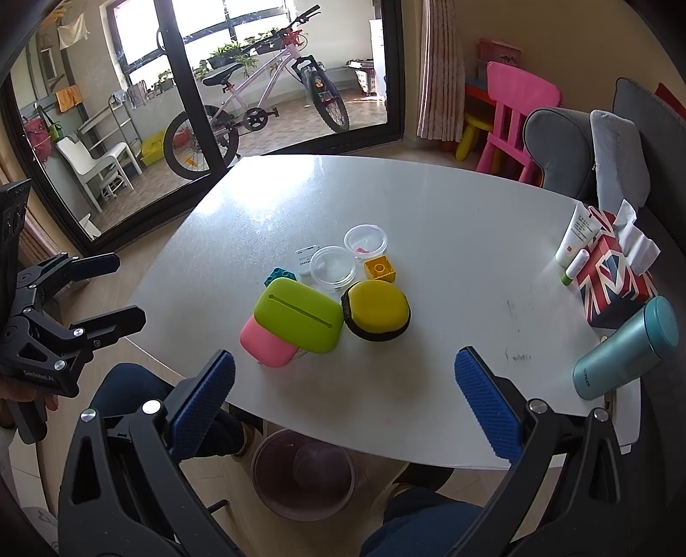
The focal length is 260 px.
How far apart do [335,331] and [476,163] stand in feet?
4.782

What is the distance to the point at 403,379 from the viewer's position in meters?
0.273

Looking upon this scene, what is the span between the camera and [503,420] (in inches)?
2.66

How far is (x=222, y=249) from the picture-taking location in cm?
43.0

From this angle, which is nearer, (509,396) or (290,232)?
(509,396)

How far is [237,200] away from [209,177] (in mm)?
1019

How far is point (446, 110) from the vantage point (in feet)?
3.555

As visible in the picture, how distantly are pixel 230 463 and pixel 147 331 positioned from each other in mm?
511

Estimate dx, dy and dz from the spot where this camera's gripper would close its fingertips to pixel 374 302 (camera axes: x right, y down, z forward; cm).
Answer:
(3.3, -0.8, 16.4)

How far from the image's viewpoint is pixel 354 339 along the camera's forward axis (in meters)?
0.308

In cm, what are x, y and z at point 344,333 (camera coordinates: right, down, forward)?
(0.2, 6.8, 31.5)

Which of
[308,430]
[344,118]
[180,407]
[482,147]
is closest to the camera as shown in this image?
[180,407]

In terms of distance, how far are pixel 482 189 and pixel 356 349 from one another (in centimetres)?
40.1

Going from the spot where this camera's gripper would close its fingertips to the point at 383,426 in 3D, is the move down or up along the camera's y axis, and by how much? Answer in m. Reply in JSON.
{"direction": "down", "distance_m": 0.120}

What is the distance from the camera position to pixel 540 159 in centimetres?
52.0

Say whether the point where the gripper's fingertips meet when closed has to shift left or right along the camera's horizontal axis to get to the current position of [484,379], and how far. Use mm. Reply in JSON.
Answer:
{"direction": "right", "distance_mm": 52}

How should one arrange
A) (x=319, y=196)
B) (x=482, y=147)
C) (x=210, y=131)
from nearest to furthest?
(x=319, y=196) < (x=210, y=131) < (x=482, y=147)

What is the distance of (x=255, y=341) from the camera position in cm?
28.1

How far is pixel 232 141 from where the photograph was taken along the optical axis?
4.513 ft

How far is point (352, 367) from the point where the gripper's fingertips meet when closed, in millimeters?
172

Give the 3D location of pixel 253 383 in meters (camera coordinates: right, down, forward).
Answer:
(-0.109, 0.127, 0.286)

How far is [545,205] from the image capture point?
417 mm

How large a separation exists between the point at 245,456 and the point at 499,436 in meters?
0.681

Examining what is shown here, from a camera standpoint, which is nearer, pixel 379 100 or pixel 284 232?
pixel 284 232

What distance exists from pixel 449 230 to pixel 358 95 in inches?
99.76

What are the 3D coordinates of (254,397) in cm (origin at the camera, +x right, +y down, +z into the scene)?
(-10.5, 14.1, 27.6)

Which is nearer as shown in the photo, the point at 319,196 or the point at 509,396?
the point at 509,396
